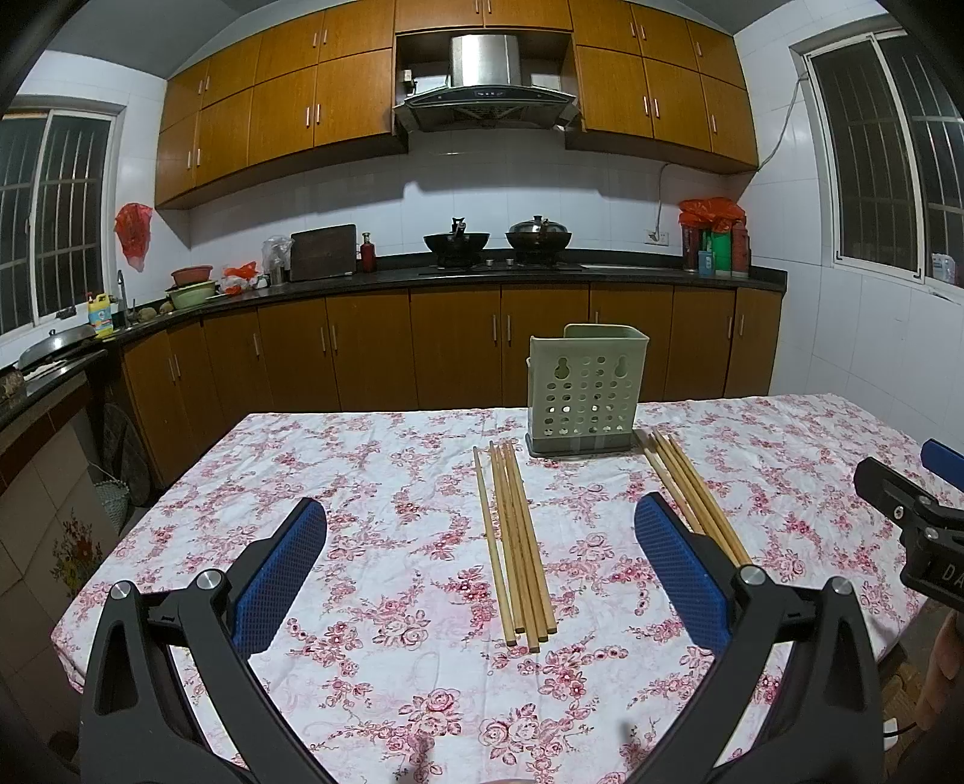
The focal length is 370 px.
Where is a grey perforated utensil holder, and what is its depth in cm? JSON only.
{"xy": [584, 374], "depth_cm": 39.9}
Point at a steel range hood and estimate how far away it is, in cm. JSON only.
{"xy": [487, 93], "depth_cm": 129.6}
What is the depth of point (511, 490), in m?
0.37
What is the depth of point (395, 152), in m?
1.74
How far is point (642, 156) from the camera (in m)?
1.74
